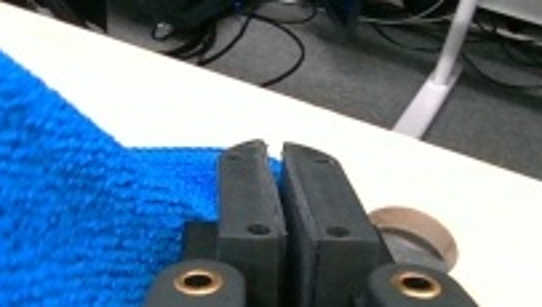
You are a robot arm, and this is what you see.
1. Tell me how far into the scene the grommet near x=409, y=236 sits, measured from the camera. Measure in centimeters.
30.0 centimeters
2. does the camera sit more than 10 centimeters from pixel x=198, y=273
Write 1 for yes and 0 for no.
0
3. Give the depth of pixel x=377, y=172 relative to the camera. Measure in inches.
13.3 inches
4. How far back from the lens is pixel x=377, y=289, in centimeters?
7.1 centimeters
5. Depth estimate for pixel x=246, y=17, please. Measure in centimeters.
182.2 centimeters
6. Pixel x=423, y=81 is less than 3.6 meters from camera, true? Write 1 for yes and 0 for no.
1
